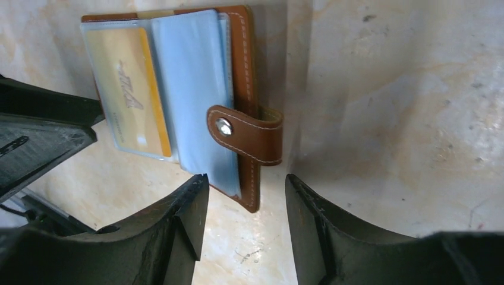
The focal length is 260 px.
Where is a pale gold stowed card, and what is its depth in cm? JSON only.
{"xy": [117, 46], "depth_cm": 16.1}
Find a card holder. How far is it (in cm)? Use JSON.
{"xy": [254, 121], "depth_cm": 10.6}
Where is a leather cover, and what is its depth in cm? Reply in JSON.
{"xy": [238, 12], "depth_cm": 10.1}
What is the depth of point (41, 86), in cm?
27.1
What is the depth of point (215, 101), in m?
0.124
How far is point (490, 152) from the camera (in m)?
0.098
